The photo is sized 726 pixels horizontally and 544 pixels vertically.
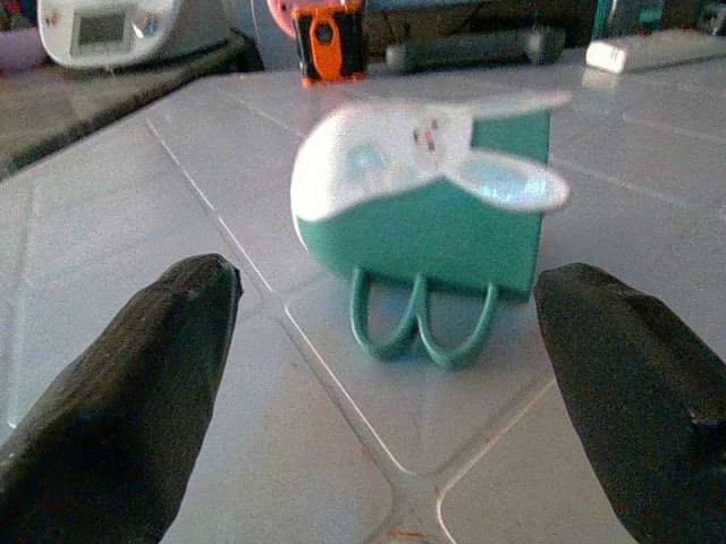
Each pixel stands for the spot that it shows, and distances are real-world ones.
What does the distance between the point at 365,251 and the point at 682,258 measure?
148 millimetres

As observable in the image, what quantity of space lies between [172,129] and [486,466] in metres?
0.447

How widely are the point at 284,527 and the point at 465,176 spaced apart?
0.122 metres

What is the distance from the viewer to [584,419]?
0.268 feet

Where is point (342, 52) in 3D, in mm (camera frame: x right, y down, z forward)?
(-24, -252, 542)

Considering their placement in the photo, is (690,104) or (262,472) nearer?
(262,472)

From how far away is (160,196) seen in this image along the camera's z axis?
322 millimetres

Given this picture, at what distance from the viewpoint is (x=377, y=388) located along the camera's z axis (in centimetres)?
16.3

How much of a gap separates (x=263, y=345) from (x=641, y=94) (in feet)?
1.350

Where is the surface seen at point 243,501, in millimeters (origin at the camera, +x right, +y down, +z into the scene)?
(-34, 67, 132)

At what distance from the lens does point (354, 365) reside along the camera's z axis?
0.567 feet

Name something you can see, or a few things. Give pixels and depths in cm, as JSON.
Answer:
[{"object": "holder", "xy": [425, 217], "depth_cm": 16.9}]

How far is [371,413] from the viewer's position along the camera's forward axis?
15.5 cm

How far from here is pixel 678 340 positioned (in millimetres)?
67

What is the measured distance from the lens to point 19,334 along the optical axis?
0.680 feet

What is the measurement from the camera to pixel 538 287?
0.337 ft

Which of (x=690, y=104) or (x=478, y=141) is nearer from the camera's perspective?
(x=478, y=141)

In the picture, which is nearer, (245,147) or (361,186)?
(361,186)
